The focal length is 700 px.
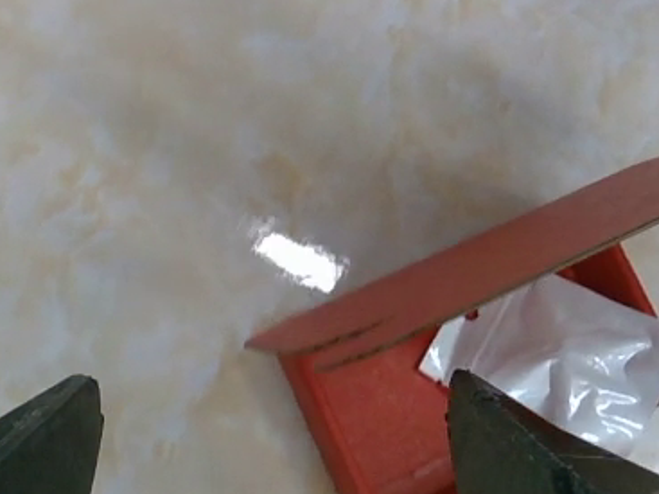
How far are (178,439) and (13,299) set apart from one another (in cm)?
7.4

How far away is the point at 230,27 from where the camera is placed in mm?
272

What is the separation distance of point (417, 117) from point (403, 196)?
0.033 m

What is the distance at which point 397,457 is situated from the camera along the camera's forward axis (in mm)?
251

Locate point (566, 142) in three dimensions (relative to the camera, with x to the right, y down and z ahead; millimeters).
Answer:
(96, -42, 301)

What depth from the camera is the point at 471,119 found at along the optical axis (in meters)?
0.291

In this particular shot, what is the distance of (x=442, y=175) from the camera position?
282mm

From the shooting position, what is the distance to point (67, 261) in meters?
0.236

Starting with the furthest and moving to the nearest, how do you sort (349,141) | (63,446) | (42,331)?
(349,141) → (42,331) → (63,446)

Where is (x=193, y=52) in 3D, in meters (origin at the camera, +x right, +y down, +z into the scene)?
(-0.052, -0.072, 0.265)

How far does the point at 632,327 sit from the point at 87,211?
0.198 meters

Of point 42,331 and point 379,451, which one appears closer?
point 42,331

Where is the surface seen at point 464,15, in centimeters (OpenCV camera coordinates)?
(5.4, -9.4, 30.1)

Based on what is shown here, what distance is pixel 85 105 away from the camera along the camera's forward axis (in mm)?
250

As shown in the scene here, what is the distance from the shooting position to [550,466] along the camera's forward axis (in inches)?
3.73

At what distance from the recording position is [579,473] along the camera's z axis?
9.1 cm

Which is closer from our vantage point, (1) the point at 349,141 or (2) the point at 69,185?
(2) the point at 69,185

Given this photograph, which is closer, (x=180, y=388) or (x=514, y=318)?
(x=180, y=388)

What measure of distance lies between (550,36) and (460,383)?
0.215 m

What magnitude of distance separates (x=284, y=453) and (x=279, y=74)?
141mm

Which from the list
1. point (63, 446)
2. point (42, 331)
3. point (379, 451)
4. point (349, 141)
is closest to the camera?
point (63, 446)

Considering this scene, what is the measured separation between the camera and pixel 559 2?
1.034ft

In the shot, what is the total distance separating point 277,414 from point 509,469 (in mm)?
144
